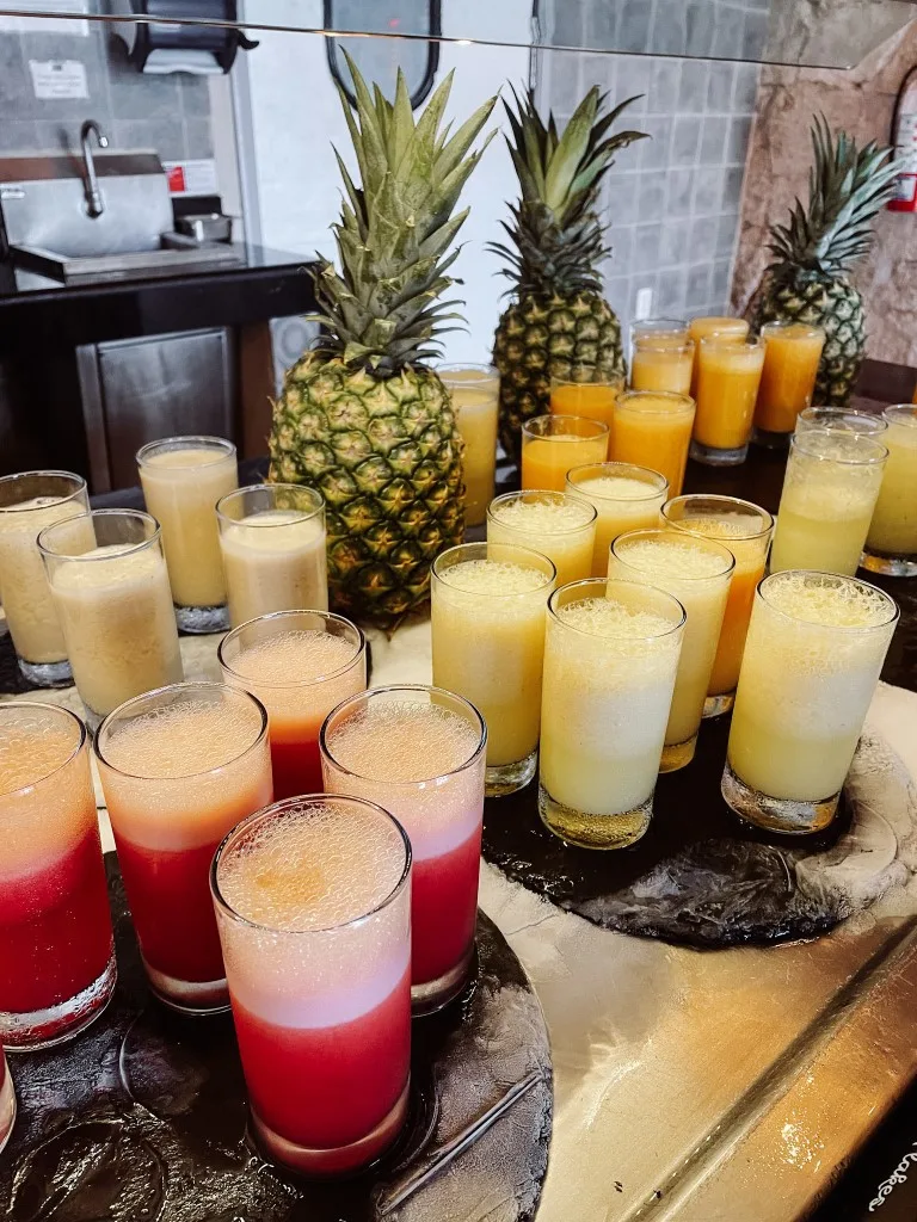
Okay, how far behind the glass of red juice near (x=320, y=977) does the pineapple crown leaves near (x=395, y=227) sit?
About 26.3 cm
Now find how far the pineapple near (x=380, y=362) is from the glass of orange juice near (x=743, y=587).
About 24.9 cm
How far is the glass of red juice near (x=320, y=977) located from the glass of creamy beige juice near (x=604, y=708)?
About 19.6 cm
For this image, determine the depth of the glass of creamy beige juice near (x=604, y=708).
About 56.7 cm
